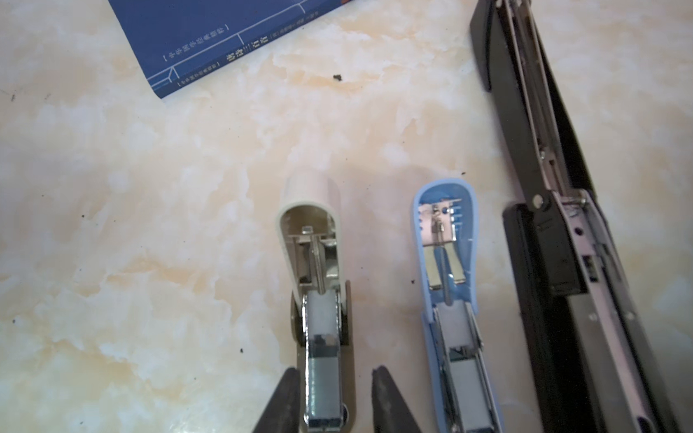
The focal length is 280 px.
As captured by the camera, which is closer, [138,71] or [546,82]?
[546,82]

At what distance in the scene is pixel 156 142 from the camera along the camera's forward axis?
0.585ft

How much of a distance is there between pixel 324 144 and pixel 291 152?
0.069 feet

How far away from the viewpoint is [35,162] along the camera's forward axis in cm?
17.5

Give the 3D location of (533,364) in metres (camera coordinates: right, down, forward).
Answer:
(0.088, 0.066, 0.133)

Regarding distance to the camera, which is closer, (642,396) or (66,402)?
(642,396)

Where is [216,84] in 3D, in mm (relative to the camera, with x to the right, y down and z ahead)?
(-92, -87, 193)

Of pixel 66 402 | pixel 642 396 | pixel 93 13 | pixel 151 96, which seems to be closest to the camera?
pixel 642 396

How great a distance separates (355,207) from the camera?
162mm

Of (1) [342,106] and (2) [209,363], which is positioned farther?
(1) [342,106]

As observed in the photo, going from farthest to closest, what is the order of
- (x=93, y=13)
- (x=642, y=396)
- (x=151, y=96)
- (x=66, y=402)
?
(x=93, y=13) → (x=151, y=96) → (x=66, y=402) → (x=642, y=396)

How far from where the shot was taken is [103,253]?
0.154m

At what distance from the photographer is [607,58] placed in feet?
0.637

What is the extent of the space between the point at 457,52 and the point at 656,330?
0.184 m

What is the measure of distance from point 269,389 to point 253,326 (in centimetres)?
2.9

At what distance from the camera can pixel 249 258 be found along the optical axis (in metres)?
0.153

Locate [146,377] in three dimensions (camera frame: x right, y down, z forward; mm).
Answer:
(-102, 77, 134)

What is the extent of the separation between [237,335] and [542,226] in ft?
0.525

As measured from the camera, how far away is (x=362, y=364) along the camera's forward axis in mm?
135

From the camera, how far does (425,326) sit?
0.443 feet

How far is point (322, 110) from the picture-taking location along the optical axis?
7.27 inches

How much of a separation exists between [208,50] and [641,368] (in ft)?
0.898

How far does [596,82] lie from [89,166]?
1.088 feet
